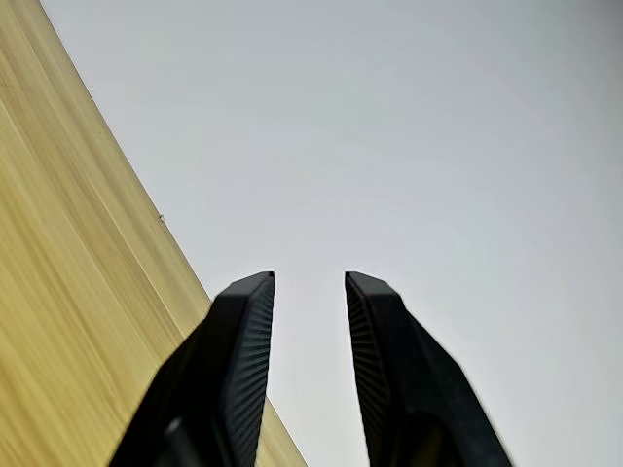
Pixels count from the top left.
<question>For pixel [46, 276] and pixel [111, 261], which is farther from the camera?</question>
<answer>Looks like pixel [111, 261].</answer>
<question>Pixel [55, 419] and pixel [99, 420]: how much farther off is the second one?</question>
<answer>4.2 cm.</answer>
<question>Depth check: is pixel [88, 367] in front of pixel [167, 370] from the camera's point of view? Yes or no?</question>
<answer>No</answer>
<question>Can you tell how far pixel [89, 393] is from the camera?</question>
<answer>31.0 cm from the camera.</answer>
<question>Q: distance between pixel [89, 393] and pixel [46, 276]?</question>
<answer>Roughly 14.3 cm in a straight line.</answer>
